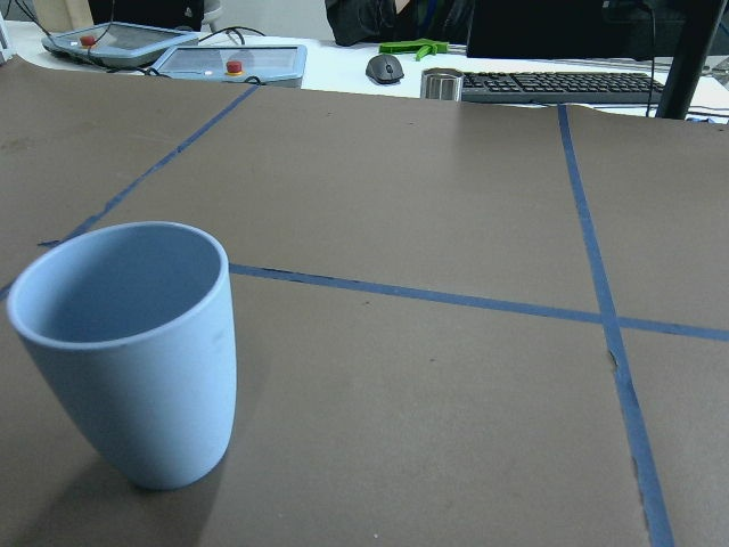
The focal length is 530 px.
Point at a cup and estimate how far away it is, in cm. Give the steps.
Location: (120, 313)
Opposite edges: (86, 235), (220, 458)
Size in the image = sqrt((220 - 86)^2 + (458 - 235)^2) = 260 px
True size: about 11.6 cm
Depth = focal length * true size / size in the image = 530 * 11.6 / 260 = 23.6 cm
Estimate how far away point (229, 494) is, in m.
0.244
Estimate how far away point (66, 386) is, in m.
0.186
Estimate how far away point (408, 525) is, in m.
0.233
